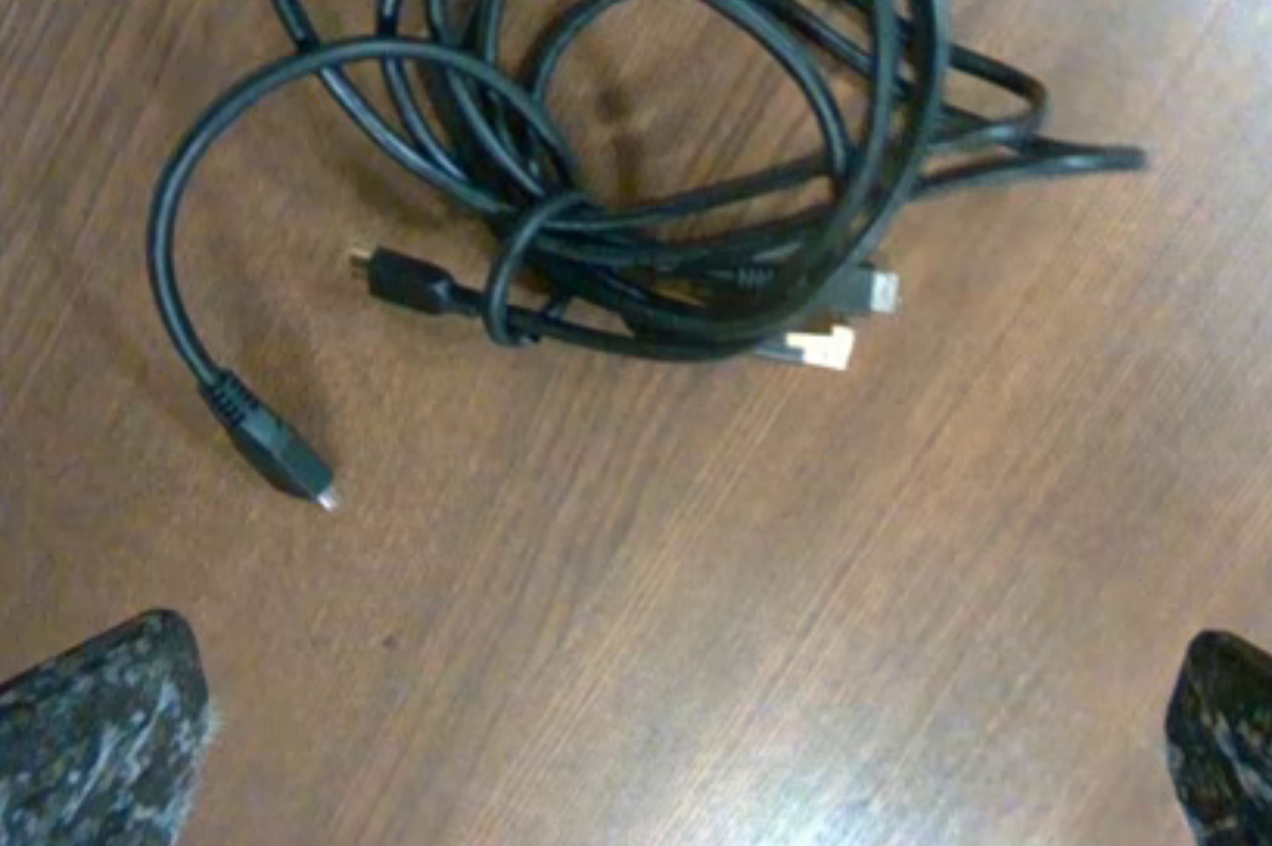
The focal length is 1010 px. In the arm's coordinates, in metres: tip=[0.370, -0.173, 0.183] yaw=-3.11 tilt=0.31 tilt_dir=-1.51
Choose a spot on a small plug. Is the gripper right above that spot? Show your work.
Small plug: pixel (265, 440)
Going straight down, the gripper lands at: (710, 354)
Error right in the picture ≈ -0.116 m
Error up in the picture ≈ -0.022 m
Picture right, in the arm's axes = (cos(yaw), sin(yaw)) = (cos(-3.11), sin(-3.11)) = (-1.000, -0.032)
Picture up, in the arm's axes = (-sin(yaw), cos(yaw)) = (0.032, -1.000)
Move = error right × picture right + error up × picture up = -0.116 × (-1.000, -0.032) + (-0.022) × (0.032, -1.000) = (0.115, 0.026) m
Goal = tip + move = (0.370, -0.173) + (0.115, 0.026) = (0.485, -0.147) m
Length of the move = √(0.115² + 0.026²) = 0.118 m
Lined up (within 0.02 m)? 0.118 ≥ 0.02, so no
